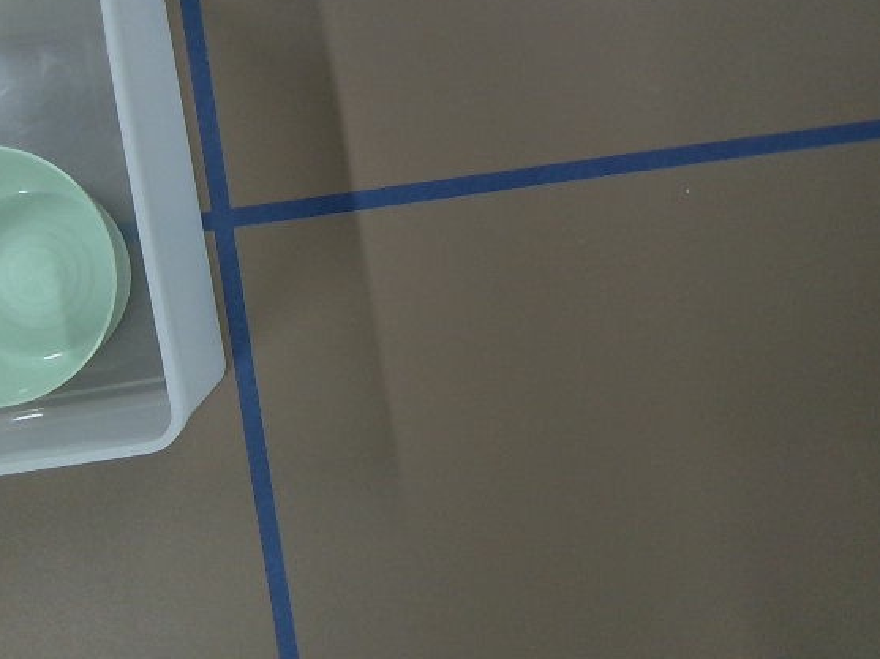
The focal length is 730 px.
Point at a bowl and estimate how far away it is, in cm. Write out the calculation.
Location: (13, 275)
Edge pixels: (24, 152), (24, 402)
Size in the image = 402 - 152 = 250 px
True size: about 12.1 cm
Distance = focal length * true size / size in the image = 730 * 12.1 / 250 = 35.3 cm
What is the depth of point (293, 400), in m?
0.381
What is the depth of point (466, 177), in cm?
37.8
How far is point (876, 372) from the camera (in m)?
0.382
